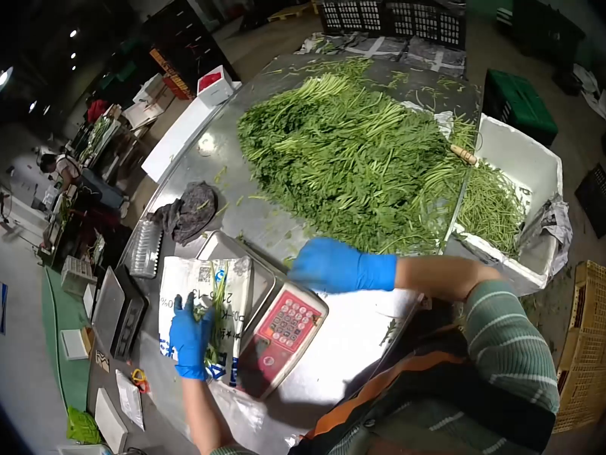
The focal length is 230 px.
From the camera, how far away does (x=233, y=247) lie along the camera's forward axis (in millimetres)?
535

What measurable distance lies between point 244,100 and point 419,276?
1.062m

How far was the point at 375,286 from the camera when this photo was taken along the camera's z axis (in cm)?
30.7

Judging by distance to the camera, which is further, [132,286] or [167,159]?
[167,159]

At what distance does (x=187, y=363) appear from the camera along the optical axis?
30.1cm

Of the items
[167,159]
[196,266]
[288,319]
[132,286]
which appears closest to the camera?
[288,319]

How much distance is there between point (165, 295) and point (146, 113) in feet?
15.009

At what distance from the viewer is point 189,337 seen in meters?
0.335

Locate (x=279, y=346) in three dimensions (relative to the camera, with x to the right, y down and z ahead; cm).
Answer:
(-5.5, 26.5, 47.0)

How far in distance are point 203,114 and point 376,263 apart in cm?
202.7

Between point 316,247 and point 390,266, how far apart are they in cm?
11.0

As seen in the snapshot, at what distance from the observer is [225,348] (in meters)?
0.434

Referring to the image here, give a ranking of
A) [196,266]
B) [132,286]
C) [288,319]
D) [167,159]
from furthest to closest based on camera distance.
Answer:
[167,159], [132,286], [196,266], [288,319]

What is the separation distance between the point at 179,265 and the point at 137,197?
2573 mm

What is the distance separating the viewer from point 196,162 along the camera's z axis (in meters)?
0.908

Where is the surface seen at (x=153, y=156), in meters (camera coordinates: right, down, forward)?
(-1.515, -0.714, 1.922)

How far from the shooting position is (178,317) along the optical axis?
37.6cm

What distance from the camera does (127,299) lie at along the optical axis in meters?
0.664

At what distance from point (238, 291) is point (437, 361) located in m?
0.407

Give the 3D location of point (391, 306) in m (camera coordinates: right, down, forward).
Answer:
(0.235, 0.210, 0.564)

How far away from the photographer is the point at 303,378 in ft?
1.537

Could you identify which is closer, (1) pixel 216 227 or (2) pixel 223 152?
(1) pixel 216 227
